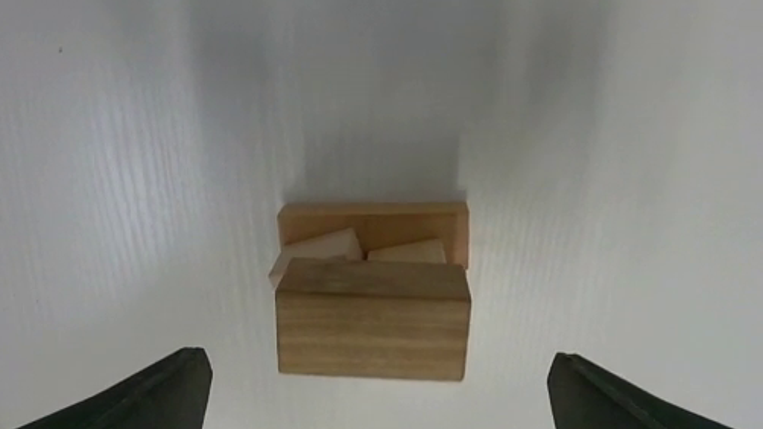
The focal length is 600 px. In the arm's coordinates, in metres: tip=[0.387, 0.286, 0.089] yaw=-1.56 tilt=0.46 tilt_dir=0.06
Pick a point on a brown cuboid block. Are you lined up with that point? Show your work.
Brown cuboid block: at (351, 320)
Going straight down, the gripper lands at: (377, 308)
Gap right in the picture ≈ -0.007 m
Gap up in the picture ≈ -0.004 m
Picture right, in the arm's axes = (cos(yaw), sin(yaw)) = (cos(-1.56), sin(-1.56)) = (0.011, -1.000)
Picture up, in the arm's axes = (-sin(yaw), cos(yaw)) = (1.000, 0.011)
Move = gap right · picture right + gap up · picture up = -0.007 · (0.011, -1.000) + (-0.004) · (1.000, 0.011) = (-0.004, 0.007) m
New position = tip + move = (0.387, 0.286) + (-0.004, 0.007) = (0.383, 0.293) m
Length of the move = √((-0.004)² + 0.007²) = 0.008 m
Lined up (within 0.02 m)? 0.008 < 0.02, so yes
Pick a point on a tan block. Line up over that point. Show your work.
Tan block: at (341, 244)
Going straight down, the gripper lands at: (377, 308)
Gap right in the picture ≈ -0.014 m
Gap up in the picture ≈ 0.005 m
Picture right, in the arm's axes = (cos(yaw), sin(yaw)) = (cos(-1.56), sin(-1.56)) = (0.011, -1.000)
Picture up, in the arm's axes = (-sin(yaw), cos(yaw)) = (1.000, 0.011)
Move = gap right · picture right + gap up · picture up = -0.014 · (0.011, -1.000) + 0.005 · (1.000, 0.011) = (0.005, 0.014) m
New position = tip + move = (0.387, 0.286) + (0.005, 0.014) = (0.392, 0.300) m
Length of the move = √(0.005² + 0.014²) = 0.015 m
Lined up before the move (within 0.02 m)? 0.015 < 0.02, so yes
